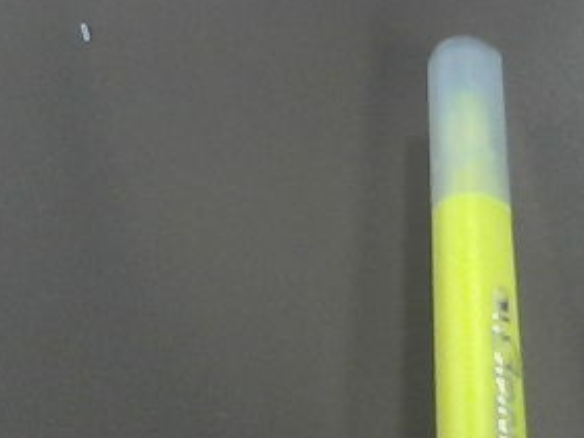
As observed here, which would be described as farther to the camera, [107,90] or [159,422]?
[107,90]

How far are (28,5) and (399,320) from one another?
0.408ft

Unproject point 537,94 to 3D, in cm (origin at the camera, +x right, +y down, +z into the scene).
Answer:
(5.6, -2.9, 21.7)

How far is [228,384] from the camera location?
0.214 meters

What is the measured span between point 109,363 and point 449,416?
0.085m

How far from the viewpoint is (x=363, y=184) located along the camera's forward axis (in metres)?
0.220

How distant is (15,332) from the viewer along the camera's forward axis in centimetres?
22.8

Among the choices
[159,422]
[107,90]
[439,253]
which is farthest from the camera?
[107,90]

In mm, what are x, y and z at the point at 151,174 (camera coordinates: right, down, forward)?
(-32, -11, 232)

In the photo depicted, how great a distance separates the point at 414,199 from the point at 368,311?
0.027m

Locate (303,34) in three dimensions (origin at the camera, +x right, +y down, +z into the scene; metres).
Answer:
(0.003, -0.045, 0.234)

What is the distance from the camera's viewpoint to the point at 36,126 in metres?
0.242

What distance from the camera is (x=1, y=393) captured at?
0.225 metres

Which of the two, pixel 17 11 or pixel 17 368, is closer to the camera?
pixel 17 368

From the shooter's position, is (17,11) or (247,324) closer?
(247,324)

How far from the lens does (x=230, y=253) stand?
222mm

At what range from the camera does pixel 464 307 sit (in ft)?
0.566

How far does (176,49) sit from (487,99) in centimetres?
8.5

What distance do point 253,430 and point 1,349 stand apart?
6.1cm

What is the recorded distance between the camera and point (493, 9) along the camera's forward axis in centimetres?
22.5

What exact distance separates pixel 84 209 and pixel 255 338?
0.052 metres

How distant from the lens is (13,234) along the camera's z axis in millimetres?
235

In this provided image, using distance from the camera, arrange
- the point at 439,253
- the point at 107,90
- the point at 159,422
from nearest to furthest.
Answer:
the point at 439,253
the point at 159,422
the point at 107,90
